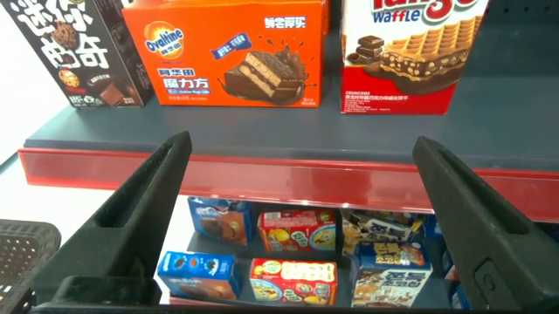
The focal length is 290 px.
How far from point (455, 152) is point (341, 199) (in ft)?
0.322

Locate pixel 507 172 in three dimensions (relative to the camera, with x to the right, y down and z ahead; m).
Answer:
(0.173, 0.008, 0.215)

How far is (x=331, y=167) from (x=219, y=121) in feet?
0.397

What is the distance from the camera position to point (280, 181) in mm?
251

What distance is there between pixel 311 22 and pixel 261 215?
43.2 centimetres

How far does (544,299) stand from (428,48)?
20.9 centimetres

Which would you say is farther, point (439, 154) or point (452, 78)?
point (452, 78)

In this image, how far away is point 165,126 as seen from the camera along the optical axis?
0.286 metres

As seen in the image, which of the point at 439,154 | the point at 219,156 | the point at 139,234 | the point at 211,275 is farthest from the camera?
the point at 211,275

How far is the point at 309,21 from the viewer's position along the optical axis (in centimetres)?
22.7

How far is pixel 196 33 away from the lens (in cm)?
25.0

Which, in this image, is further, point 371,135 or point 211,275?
point 211,275

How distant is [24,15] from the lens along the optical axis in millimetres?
264

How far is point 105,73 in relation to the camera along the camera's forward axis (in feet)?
0.955

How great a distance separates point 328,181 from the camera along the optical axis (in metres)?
0.242

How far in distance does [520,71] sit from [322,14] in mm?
243

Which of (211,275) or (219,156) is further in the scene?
(211,275)

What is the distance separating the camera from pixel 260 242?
62.7 cm

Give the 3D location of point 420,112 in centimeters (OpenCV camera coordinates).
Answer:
(13.1, -4.5, 26.4)

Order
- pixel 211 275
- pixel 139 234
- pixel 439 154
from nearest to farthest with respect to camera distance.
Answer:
1. pixel 139 234
2. pixel 439 154
3. pixel 211 275

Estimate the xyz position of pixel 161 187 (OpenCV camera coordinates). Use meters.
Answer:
(-0.039, 0.009, 0.095)

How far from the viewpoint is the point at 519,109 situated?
0.262 meters

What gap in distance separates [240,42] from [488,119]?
0.231 metres
